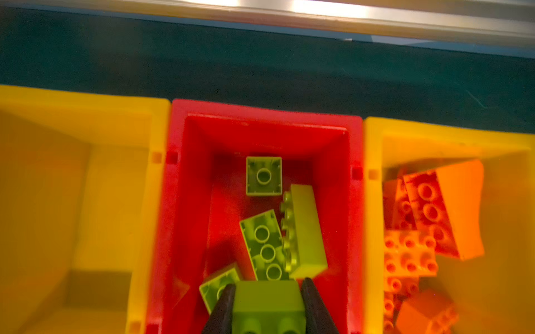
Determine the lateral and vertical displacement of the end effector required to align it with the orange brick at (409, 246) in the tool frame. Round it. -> The gripper should go 11 cm to the right and 2 cm down.
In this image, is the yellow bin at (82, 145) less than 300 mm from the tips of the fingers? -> Yep
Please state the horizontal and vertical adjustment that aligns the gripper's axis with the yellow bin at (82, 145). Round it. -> The alignment correction needed for the yellow bin at (82, 145) in the tool frame is 17 cm to the left and 4 cm up.
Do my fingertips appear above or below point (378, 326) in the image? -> In the image, the fingertips are above point (378, 326).
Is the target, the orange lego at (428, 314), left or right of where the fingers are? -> Right, as far as I can tell.
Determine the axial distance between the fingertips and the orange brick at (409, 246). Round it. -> The orange brick at (409, 246) is 5 cm ahead.
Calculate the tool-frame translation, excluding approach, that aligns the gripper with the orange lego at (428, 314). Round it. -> The in-plane displacement from the gripper axis to the orange lego at (428, 314) amounts to 13 cm to the right and 7 cm down.
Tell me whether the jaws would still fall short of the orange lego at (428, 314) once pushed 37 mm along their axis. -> Nope
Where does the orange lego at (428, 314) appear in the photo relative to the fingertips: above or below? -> In the photo, the orange lego at (428, 314) is below the fingertips.
